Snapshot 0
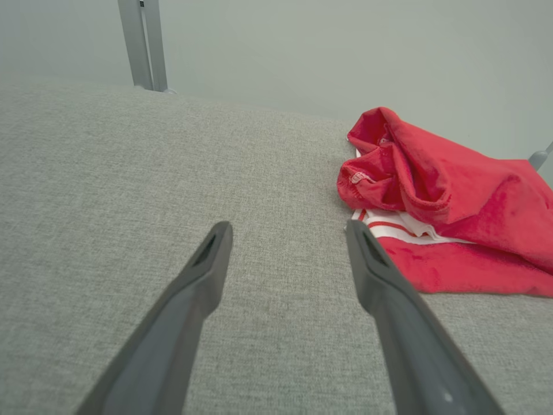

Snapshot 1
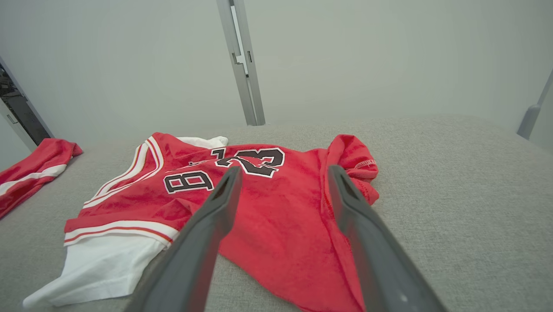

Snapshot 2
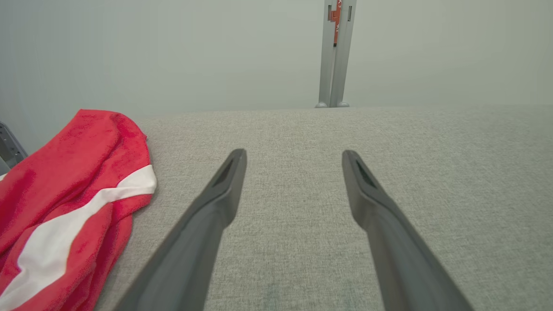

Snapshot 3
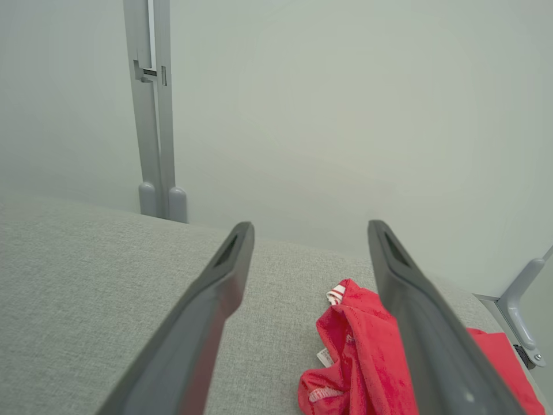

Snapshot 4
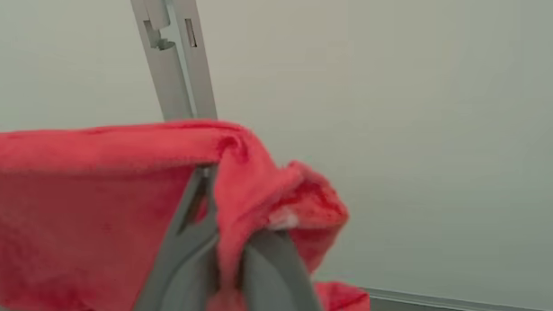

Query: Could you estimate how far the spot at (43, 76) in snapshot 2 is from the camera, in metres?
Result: 0.620 meters.
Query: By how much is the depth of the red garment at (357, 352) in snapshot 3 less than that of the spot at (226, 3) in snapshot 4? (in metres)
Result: 0.273 meters.
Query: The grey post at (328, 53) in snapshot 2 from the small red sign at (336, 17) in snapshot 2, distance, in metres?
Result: 0.090 meters.
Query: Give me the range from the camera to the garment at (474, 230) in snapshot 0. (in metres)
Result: 0.184 meters.
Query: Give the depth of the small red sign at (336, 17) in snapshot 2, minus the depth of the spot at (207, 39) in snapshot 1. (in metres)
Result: -0.142 meters.
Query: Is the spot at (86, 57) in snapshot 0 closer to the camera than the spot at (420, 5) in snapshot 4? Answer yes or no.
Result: No.
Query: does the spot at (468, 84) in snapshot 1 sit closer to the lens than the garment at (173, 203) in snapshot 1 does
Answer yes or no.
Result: No.
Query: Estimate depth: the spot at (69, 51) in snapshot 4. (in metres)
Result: 0.532 meters.
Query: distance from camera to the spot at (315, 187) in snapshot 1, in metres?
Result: 0.247 meters.
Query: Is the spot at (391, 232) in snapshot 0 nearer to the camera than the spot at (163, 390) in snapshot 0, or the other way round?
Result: The spot at (163, 390) in snapshot 0.
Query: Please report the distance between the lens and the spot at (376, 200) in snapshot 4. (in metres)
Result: 0.576 meters.
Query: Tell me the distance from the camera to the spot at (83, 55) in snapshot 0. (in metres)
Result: 0.601 meters.
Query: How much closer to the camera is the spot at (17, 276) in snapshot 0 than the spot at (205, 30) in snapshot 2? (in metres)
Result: 0.434 meters.
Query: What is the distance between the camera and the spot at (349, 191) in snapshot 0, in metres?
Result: 0.205 meters.
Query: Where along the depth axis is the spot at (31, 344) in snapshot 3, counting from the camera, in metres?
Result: 0.221 meters.
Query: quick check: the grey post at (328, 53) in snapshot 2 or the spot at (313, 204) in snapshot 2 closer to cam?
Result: The spot at (313, 204) in snapshot 2.
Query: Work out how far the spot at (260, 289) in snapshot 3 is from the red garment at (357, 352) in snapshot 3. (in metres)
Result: 0.133 meters.
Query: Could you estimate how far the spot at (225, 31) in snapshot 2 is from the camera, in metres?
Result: 0.578 meters.
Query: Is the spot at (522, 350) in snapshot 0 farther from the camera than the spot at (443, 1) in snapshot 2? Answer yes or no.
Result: No.
